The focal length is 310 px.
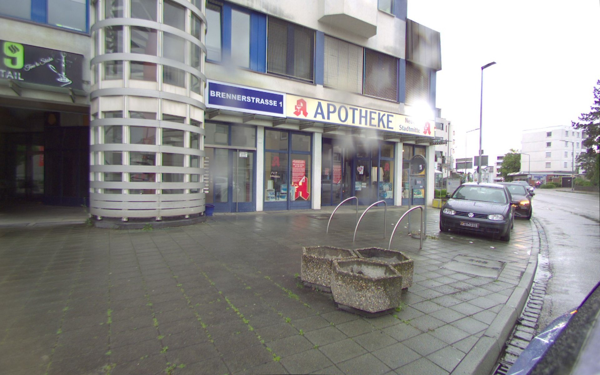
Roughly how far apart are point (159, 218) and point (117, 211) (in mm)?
917

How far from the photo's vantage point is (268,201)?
11.6m

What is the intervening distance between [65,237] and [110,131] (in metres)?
3.69

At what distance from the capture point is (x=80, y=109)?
10000 millimetres

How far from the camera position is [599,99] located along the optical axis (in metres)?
45.3

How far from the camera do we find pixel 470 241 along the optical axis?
297 inches

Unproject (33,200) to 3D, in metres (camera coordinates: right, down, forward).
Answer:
(-11.99, 0.71, 14.18)

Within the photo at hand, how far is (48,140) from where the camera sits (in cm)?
1332

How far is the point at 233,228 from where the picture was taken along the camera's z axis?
764 centimetres

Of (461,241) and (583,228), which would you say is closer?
(461,241)

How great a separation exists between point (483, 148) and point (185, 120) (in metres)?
17.9

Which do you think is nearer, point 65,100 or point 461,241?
point 461,241

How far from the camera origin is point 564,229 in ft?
32.2

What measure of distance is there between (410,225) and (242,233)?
4.47m

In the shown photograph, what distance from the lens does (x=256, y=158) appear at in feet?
37.0

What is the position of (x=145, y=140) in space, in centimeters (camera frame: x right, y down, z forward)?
(-410, -113, 846)

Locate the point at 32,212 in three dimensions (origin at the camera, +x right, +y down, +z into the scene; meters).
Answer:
(-8.62, 0.90, 10.17)

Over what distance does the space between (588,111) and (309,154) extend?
5318 cm

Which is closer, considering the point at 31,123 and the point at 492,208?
the point at 492,208

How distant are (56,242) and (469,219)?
9249mm

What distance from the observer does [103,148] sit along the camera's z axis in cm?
735

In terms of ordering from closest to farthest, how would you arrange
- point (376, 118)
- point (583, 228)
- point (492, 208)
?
point (492, 208) < point (583, 228) < point (376, 118)

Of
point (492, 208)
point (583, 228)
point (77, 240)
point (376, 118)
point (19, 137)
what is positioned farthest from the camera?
point (19, 137)
